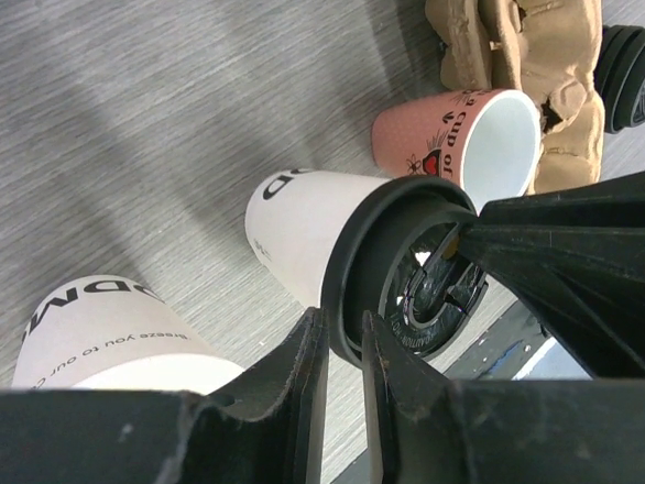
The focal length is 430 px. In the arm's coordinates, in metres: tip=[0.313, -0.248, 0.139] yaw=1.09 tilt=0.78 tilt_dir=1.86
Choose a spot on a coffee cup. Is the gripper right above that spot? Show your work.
Coffee cup: at (495, 127)
Where the gripper would land: (310, 294)
Error right in the picture ~ 0.148 m
Error up in the picture ~ 0.056 m
Picture right, in the arm's axes = (cos(yaw), sin(yaw)) = (cos(1.09), sin(1.09)) = (0.462, 0.887)
Picture up, in the arm's axes = (-sin(yaw), cos(yaw)) = (-0.887, 0.462)
Move = error right * picture right + error up * picture up = 0.148 * (0.462, 0.887) + 0.056 * (-0.887, 0.462) = (0.019, 0.157) m
Target = tip + move = (0.313, -0.248) + (0.019, 0.157) = (0.332, -0.091) m
Distance to move = sqrt(0.019**2 + 0.157**2) = 0.158 m
Lined up (within 0.02 m)? 0.158 >= 0.02, so no
